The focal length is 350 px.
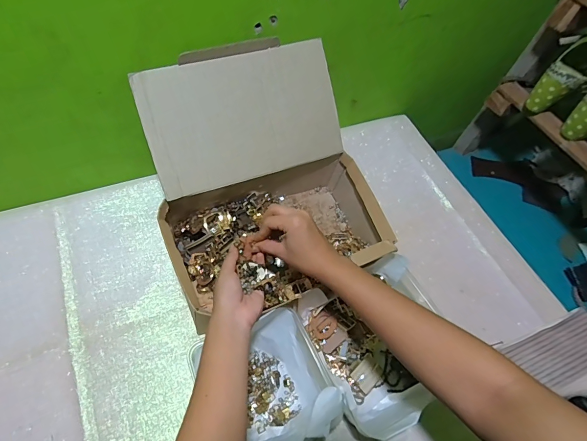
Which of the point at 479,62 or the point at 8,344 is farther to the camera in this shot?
the point at 479,62

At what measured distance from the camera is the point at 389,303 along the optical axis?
1.291ft

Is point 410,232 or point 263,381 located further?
point 410,232

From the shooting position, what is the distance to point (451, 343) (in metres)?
0.36

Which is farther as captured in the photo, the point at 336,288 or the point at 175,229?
the point at 175,229

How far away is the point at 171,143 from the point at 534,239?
0.90m

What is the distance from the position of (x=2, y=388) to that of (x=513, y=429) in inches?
23.62

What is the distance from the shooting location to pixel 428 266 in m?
0.67

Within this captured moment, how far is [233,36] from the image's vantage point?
1.657 ft

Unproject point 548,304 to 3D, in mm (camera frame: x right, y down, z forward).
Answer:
(428, 142, 635)

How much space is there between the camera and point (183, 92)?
516 mm

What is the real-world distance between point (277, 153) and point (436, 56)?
42.2 centimetres

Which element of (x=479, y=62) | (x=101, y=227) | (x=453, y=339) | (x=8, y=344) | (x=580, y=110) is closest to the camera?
(x=453, y=339)

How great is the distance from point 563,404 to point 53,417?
56.9 cm

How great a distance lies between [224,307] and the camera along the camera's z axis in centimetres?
40.4

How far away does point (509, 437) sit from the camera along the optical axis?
288mm

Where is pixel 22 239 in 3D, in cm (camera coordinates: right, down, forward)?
(-47.7, 3.3, 56.5)

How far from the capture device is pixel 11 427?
0.42 metres

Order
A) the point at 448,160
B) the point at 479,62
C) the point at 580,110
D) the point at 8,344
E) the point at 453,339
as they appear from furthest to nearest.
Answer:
the point at 448,160 > the point at 479,62 > the point at 580,110 > the point at 8,344 > the point at 453,339

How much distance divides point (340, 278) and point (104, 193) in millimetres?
491

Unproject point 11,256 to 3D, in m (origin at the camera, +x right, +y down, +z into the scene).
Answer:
(-0.483, 0.062, 0.547)

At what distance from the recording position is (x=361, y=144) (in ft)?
2.56

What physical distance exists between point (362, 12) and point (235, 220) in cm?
40.5
